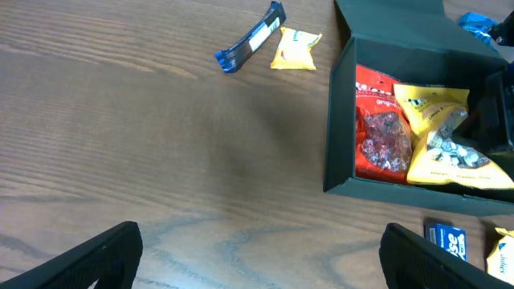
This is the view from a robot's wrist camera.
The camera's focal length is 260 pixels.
In the camera frame (x forward, y left, z up), what are the coordinates of the dark blue snack packet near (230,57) if the origin is placed at the point where the gripper's fingertips meet? Use cm. [25.8, 3.8, 15.2]
